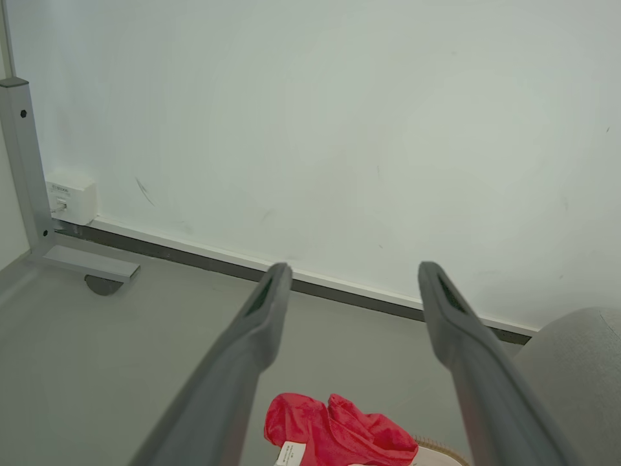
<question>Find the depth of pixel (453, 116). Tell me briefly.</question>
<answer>About 58.3 cm from the camera.</answer>
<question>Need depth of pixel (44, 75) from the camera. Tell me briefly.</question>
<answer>I'd estimate 63.1 cm.</answer>
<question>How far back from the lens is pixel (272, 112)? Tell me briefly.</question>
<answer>It's 62.2 cm away.</answer>
